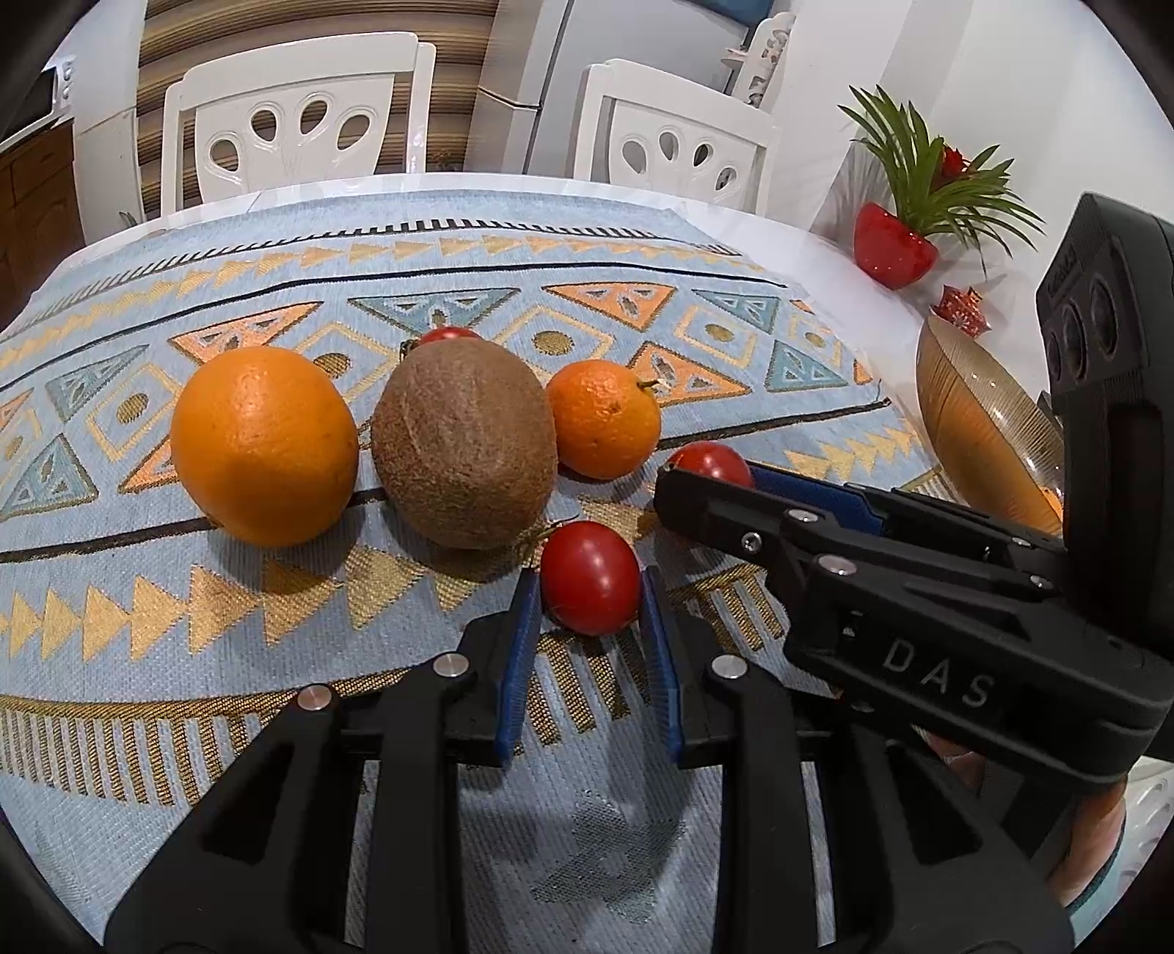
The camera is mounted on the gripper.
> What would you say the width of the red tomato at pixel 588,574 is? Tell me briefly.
Around 1.0in, I'd say.
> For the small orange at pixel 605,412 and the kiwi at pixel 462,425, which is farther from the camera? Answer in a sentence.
It's the small orange.
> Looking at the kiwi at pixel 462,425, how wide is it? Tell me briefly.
Probably around 2.0in.
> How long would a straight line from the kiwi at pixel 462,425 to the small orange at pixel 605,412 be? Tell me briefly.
Somewhere around 1.9in.
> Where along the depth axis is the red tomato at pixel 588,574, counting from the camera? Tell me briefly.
4.3in from the camera.
